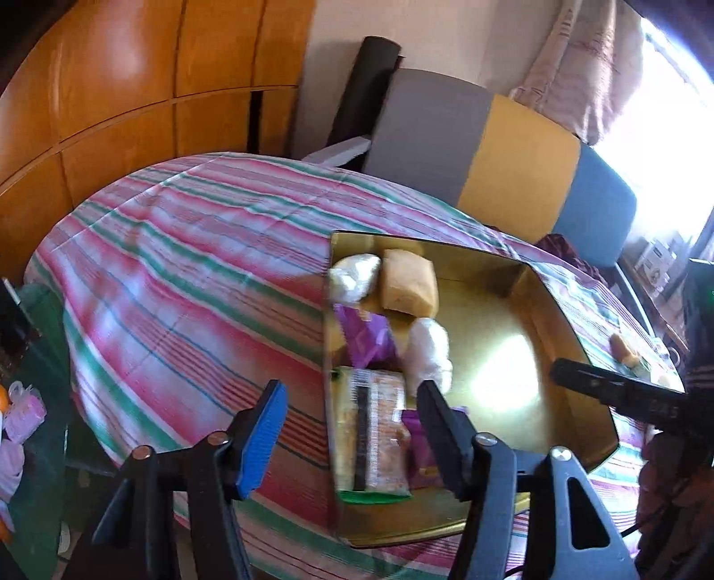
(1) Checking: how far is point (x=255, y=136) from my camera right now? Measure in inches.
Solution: 36 in
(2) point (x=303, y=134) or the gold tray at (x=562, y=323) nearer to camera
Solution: The gold tray at (x=562, y=323)
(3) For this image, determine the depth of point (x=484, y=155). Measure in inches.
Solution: 30 in
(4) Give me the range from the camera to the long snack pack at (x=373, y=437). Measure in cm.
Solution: 17 cm
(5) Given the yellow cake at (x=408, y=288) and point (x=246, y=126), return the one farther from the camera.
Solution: Point (x=246, y=126)
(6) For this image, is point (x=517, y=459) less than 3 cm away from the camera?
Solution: No
